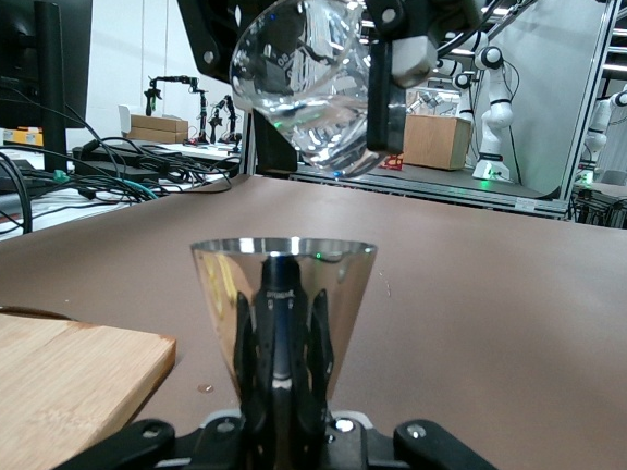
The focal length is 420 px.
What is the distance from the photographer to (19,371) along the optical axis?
23.6 cm

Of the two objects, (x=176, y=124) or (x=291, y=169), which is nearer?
(x=291, y=169)

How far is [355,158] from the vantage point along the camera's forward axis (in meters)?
0.224

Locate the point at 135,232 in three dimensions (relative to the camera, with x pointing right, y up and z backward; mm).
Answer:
(-247, 4, -586)

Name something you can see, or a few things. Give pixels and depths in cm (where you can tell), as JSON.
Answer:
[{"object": "beaker", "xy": [309, 83]}, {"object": "steel cone cup", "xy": [284, 297], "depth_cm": 9.9}]

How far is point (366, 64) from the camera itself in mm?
201

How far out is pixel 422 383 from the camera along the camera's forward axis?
0.997 ft

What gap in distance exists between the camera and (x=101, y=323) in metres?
0.330

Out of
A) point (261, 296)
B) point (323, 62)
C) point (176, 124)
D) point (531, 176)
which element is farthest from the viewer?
point (176, 124)

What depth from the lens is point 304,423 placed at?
0.102 m

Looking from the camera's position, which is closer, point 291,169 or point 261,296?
point 261,296

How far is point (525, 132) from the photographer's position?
2319 mm

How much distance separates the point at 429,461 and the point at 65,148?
924 mm

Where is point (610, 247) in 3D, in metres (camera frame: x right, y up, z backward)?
(0.643, -0.027, -0.899)

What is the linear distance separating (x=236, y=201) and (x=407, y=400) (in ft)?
2.217

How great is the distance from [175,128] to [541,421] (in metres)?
2.418

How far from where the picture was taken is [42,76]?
0.793 m

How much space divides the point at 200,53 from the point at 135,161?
870 mm
